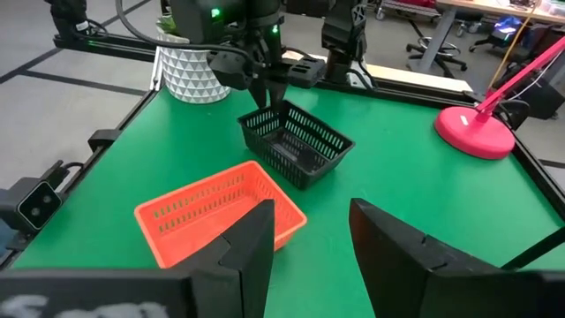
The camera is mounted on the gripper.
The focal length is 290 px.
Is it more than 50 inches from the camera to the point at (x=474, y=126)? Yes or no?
No.
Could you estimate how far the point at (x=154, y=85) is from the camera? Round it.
57 centimetres.
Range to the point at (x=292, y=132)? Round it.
50 centimetres.
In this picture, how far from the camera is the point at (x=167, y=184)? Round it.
39 centimetres.
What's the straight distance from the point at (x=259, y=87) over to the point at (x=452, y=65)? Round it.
325 centimetres.
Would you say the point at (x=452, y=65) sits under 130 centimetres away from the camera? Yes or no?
No.
